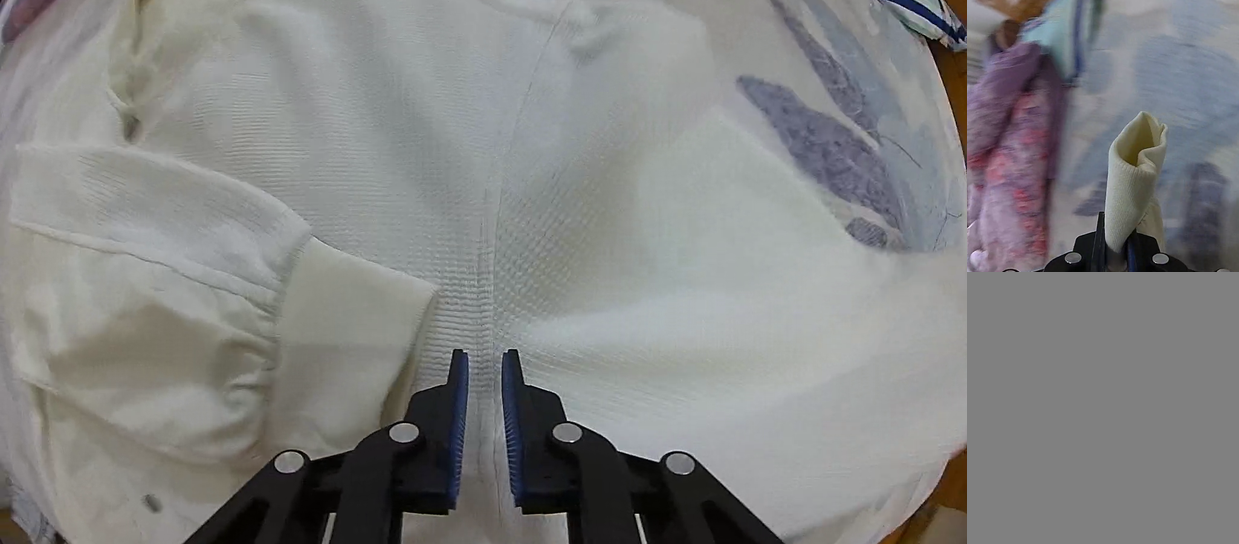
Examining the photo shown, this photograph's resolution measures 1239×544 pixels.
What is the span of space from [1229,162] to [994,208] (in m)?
0.71

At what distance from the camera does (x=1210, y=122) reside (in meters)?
0.25

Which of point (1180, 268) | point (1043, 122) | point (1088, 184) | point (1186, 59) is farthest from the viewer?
point (1043, 122)

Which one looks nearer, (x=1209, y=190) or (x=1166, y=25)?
(x=1209, y=190)

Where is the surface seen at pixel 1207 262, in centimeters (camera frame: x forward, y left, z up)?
(19.1, -12.7, -14.8)

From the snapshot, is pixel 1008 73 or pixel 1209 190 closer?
pixel 1209 190

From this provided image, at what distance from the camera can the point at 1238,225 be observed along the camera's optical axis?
0.18 metres

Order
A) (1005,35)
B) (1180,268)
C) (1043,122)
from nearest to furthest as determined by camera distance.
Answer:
(1180,268) < (1043,122) < (1005,35)

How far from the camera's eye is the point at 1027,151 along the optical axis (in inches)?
21.26

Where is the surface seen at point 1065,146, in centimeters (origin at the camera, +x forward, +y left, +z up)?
(55.6, 10.4, -2.6)

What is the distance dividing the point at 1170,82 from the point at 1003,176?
1.654 ft

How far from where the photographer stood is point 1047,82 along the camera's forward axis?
61.8 centimetres

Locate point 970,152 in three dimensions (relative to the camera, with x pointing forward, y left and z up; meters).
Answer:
(0.556, 0.420, -0.035)

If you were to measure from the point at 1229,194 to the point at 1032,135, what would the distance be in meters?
0.49

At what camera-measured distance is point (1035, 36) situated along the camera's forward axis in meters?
0.72

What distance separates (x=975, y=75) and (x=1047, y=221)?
2.73 metres

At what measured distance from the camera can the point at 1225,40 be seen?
0.24 metres

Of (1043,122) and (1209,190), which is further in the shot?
(1043,122)

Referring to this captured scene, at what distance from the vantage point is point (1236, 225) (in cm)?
18.0

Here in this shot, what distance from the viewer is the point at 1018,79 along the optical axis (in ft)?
1.83

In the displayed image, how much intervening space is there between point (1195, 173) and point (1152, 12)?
1.120ft

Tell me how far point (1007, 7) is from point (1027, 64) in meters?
0.80

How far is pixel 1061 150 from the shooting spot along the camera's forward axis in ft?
1.87
